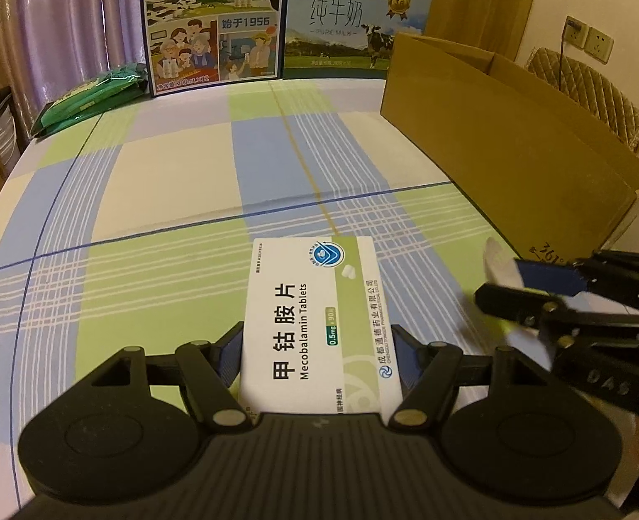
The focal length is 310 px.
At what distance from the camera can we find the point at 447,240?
260 millimetres

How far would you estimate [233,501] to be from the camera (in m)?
0.037

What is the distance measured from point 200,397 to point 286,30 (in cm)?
51.3

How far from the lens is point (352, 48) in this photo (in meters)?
0.446

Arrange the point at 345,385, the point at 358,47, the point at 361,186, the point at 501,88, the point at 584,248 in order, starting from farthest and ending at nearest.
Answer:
the point at 358,47 > the point at 361,186 > the point at 501,88 > the point at 584,248 > the point at 345,385

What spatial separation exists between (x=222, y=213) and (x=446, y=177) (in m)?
0.244

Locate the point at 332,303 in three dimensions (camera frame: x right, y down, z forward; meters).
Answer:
(0.007, 0.021, 0.149)

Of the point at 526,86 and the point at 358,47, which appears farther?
the point at 358,47

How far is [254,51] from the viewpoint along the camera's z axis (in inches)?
16.02

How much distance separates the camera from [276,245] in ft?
0.564

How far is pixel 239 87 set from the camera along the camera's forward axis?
16.96 inches

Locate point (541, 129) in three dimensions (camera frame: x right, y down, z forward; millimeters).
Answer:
(182, -106, 188)

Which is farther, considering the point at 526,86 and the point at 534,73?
the point at 534,73

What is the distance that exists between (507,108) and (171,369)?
0.983ft

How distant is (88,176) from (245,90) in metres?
0.270

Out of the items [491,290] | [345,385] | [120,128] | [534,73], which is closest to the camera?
[345,385]

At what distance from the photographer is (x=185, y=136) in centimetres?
32.8

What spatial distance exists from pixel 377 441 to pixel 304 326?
90 mm

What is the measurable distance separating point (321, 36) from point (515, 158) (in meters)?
0.379

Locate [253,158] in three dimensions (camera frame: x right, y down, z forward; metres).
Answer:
(-0.069, -0.106, 0.307)

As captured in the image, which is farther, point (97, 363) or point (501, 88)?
point (501, 88)

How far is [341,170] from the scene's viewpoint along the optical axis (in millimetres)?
308

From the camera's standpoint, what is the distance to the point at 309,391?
122 millimetres
